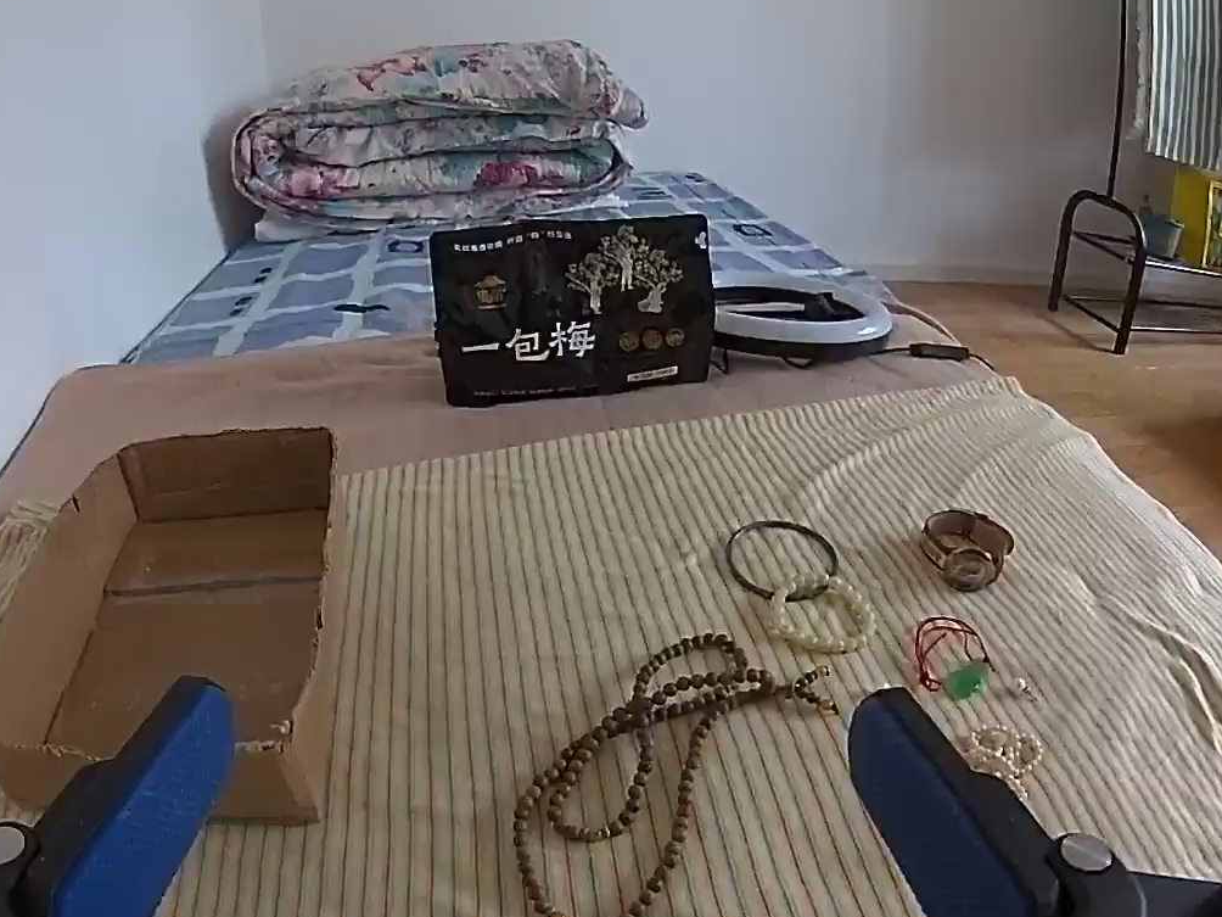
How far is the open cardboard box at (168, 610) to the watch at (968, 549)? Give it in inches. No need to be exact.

19

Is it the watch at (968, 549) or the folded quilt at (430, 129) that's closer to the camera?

watch

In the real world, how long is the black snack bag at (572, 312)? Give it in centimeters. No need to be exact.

24

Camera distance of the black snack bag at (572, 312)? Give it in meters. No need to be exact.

0.61

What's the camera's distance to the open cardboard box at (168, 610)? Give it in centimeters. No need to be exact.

41

